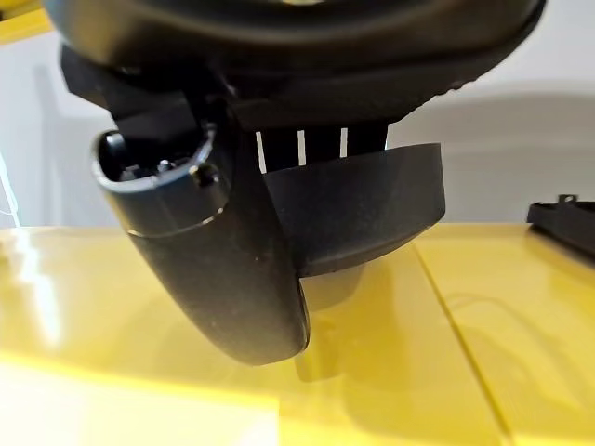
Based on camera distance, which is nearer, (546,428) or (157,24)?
(157,24)

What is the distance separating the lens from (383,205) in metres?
0.09

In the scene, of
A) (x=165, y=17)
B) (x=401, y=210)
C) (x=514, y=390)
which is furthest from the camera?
(x=514, y=390)

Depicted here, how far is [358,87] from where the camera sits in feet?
0.20

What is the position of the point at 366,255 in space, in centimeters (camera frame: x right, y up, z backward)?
(2.2, -0.8, -8.8)

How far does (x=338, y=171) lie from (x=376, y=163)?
0.01 metres

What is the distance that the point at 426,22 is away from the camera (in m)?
0.05

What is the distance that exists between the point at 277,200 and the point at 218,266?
0.110ft

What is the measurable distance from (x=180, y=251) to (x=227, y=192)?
0.048 feet

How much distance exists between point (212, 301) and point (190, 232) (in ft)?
0.06

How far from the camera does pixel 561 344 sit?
0.16 metres

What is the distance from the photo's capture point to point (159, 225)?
51 millimetres

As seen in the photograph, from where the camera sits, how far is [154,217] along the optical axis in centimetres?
5.1

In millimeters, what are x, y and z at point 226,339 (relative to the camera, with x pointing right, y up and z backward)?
(-17, -27, -70)

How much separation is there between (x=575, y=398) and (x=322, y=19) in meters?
0.18

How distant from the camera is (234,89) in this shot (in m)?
0.06

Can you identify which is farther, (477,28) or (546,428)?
(546,428)

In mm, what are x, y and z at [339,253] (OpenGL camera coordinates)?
(13, -7, -85)

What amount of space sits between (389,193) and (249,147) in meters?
0.05

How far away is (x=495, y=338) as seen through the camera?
17.0cm

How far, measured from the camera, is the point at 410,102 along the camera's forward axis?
0.229 feet

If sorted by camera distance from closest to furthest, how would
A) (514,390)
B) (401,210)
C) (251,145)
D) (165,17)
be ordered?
(165,17) → (251,145) → (401,210) → (514,390)

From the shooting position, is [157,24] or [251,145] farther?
[251,145]
